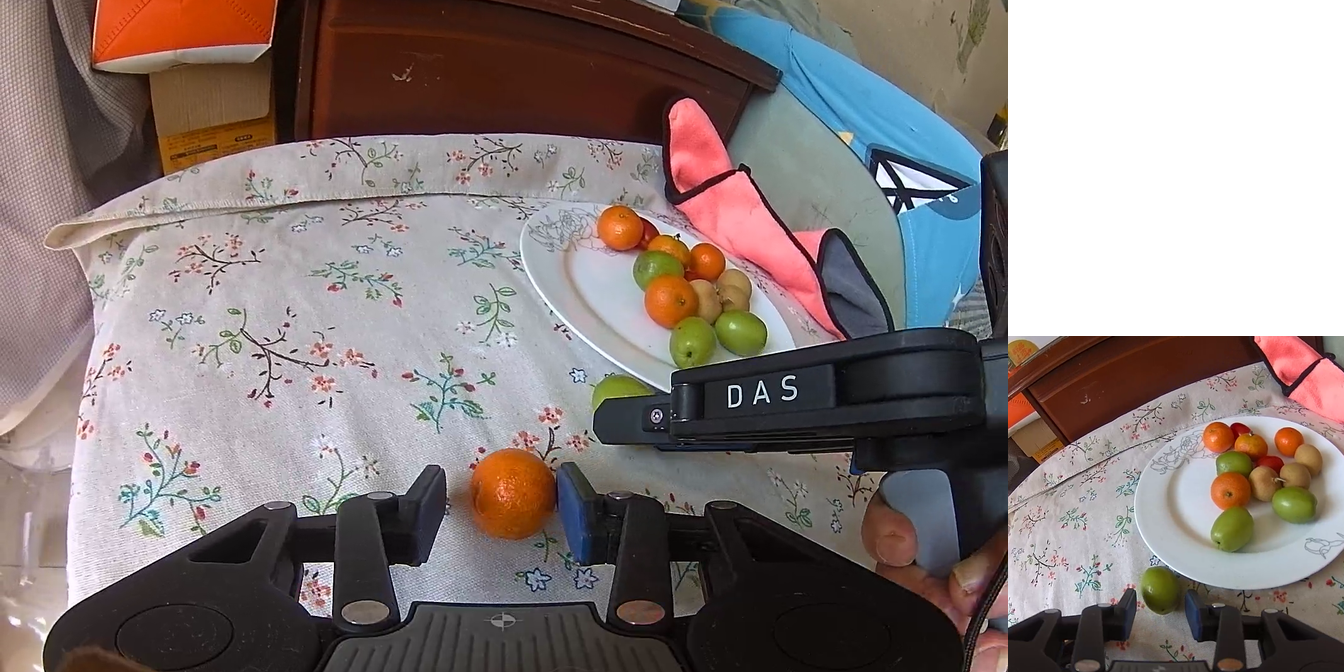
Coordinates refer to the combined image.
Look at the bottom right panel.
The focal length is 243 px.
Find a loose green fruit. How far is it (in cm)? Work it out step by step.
Pixel: (1159, 590)
Opposite edges: (1142, 597), (1179, 582)
Size in the image = √((1179 − 1142)² + (597 − 582)²) = 40 px
Physical size ≈ 2.6 cm
Depth = focal length × physical size ÷ size in the image = 243 × 2.6 ÷ 40 = 15.8 cm
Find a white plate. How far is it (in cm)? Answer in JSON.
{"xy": [1175, 514], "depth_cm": 20.8}
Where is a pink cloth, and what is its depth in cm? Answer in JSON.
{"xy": [1324, 381], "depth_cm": 20.3}
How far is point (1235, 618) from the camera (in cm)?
8.4
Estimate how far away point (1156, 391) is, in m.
0.29
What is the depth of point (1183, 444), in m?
0.25
